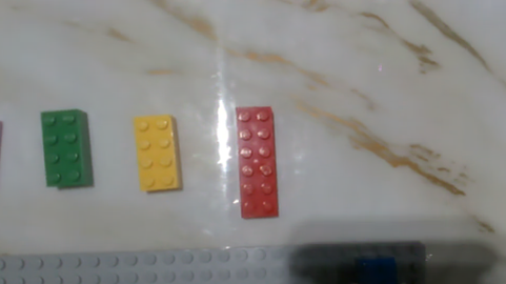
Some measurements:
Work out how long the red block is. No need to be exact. about 5 centimetres
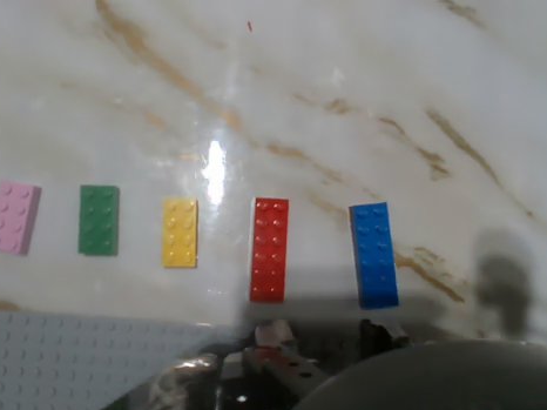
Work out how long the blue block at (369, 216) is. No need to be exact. about 5 centimetres
